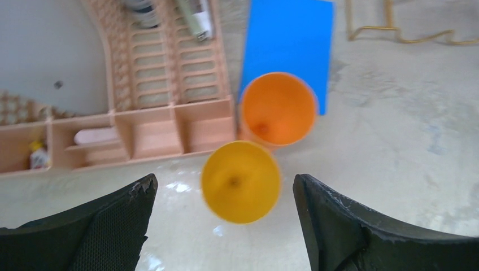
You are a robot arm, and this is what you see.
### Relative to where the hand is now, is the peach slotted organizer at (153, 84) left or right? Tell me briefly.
I'd say left.

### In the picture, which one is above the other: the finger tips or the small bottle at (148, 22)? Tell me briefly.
In the picture, the small bottle at (148, 22) is above the finger tips.

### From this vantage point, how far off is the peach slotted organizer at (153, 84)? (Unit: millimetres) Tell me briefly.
425 millimeters.

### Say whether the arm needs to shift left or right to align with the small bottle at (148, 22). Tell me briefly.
It's left for the small bottle at (148, 22).

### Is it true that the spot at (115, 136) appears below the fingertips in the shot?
No.

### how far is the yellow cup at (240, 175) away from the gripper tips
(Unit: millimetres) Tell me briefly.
About 198 millimeters.

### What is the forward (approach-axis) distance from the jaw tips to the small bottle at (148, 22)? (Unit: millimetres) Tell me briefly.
The small bottle at (148, 22): 361 millimeters.

